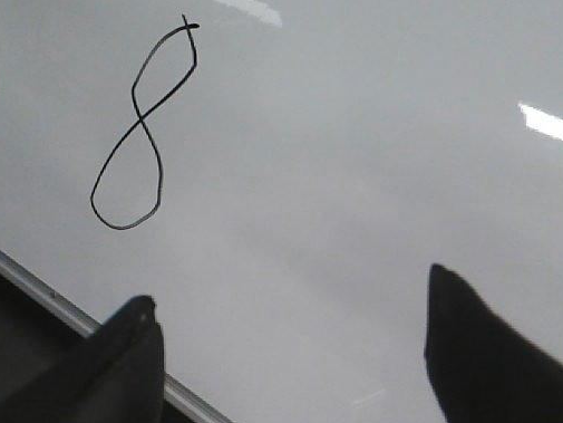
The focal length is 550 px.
### How far is pixel (x=223, y=79) from where the picture was taken in millimeters? Leave out the unit.
393

### Distance from camera: which is greater, pixel (x=526, y=267) or pixel (x=21, y=79)?
pixel (x=21, y=79)

### So how far away from us is pixel (x=473, y=317) in this picture in millimeters? Leave out the unit.
97

### I'd like the distance from the camera to pixel (x=226, y=141). (Unit: millimeters) Leave out the unit.
396

### Which of pixel (x=362, y=348) and pixel (x=533, y=45) is the camera farther from?
pixel (x=362, y=348)

### What is the Euclidean distance between pixel (x=473, y=317) and pixel (x=21, y=79) in millimeters? Leave out the unit.
469

